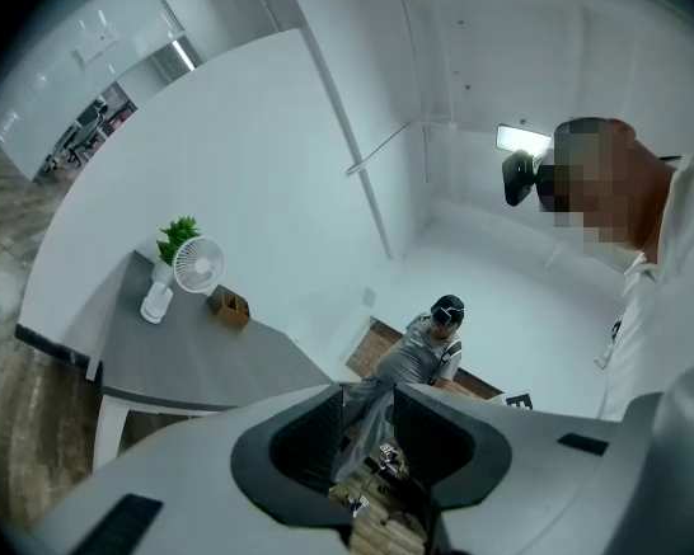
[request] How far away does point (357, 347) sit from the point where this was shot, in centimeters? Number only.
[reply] 227.1
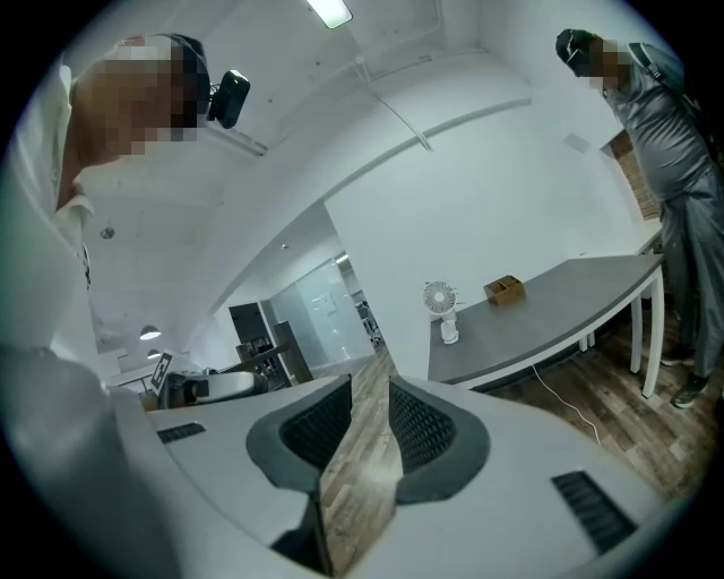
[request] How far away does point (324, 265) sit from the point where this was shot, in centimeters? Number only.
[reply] 362.9
